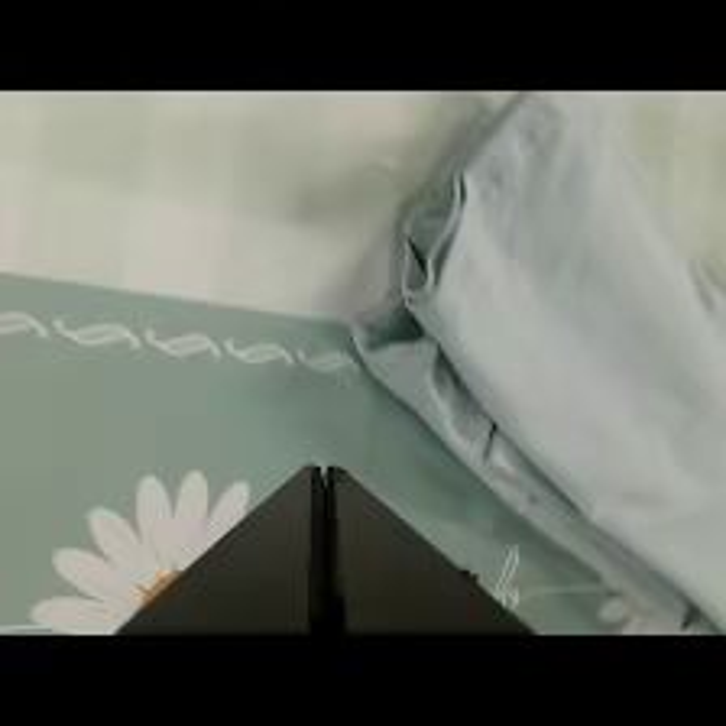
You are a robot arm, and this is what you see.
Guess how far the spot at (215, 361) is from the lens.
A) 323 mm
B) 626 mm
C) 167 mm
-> A) 323 mm
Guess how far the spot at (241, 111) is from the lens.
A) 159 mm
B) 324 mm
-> B) 324 mm
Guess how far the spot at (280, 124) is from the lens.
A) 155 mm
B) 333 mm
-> B) 333 mm
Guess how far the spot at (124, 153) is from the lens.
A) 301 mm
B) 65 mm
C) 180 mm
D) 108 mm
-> A) 301 mm
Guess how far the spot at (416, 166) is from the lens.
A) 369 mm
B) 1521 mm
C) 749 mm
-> A) 369 mm
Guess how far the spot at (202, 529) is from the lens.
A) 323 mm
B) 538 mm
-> A) 323 mm
